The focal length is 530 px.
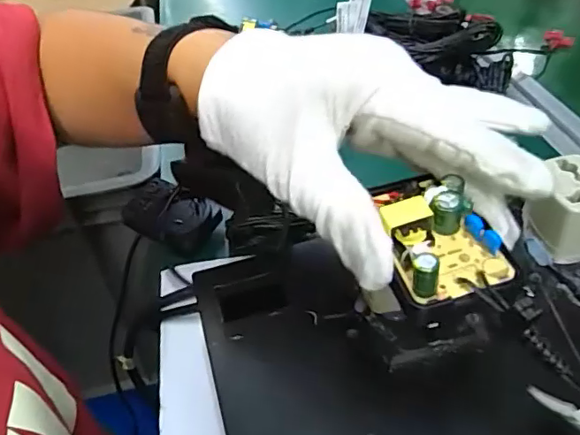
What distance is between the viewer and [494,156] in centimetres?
17.3

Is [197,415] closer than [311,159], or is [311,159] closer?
[311,159]

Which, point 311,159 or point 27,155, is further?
point 27,155

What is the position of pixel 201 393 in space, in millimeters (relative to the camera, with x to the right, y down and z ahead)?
(-45, 90, 271)

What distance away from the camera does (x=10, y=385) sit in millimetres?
202

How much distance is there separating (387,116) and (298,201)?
0.149 feet

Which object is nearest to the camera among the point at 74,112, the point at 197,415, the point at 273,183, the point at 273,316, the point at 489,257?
the point at 489,257

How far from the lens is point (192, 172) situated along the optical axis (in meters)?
0.298

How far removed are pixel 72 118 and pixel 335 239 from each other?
8.35 inches

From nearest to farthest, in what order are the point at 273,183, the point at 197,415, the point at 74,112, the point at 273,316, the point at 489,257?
the point at 489,257
the point at 273,183
the point at 273,316
the point at 197,415
the point at 74,112

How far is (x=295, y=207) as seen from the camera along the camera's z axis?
20.3 centimetres

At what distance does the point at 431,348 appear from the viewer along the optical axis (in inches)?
8.43

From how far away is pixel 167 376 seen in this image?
0.278 meters

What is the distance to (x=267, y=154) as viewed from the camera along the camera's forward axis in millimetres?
203

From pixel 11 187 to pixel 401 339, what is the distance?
0.225 m

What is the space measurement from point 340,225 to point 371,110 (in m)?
0.041

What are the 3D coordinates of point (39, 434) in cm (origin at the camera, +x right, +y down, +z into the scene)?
(-9.6, 8.3, 20.2)

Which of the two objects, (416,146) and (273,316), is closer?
(416,146)

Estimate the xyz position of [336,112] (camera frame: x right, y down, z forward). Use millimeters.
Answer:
(16, -37, 189)

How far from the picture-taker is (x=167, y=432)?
0.849 ft

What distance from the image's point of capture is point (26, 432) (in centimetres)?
19.8

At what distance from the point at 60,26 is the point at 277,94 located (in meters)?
0.182

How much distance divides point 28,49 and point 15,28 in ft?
0.044
